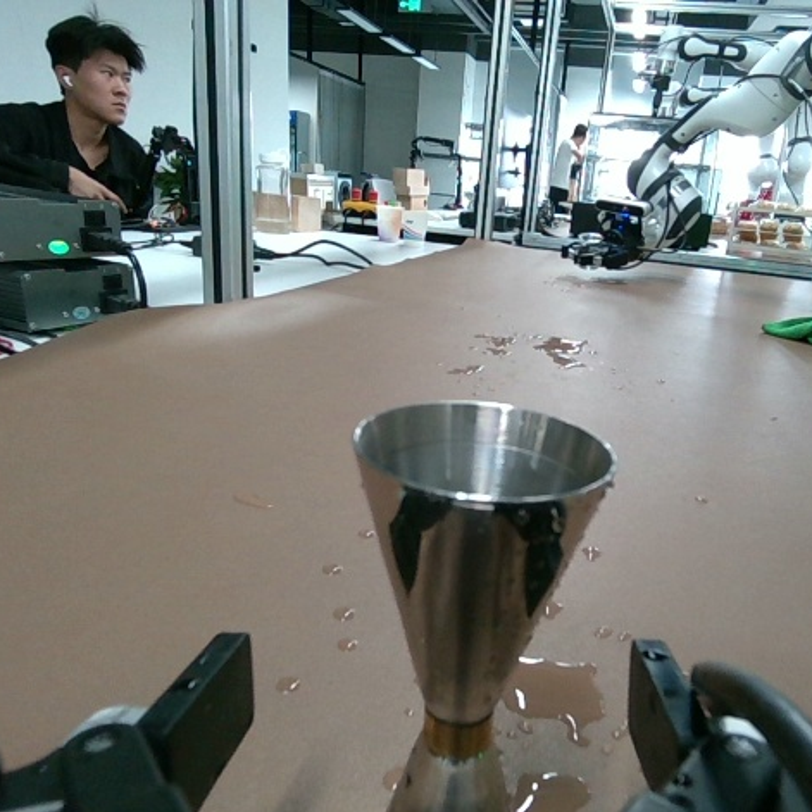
How far away does the steel jigger located at (483, 587) sit from the point where this was shot?
a. 18 centimetres
b. 29 centimetres
c. 11 centimetres
Answer:
c. 11 centimetres
In the gripper's camera frame: up or down to point at the steel jigger located at (483, 587)?
a. up
b. down
Answer:
a. up
How far across, left or right, is the steel jigger located at (483, 587) from the jaws? Report lengths in cm.
Answer:
Right by 1 centimetre
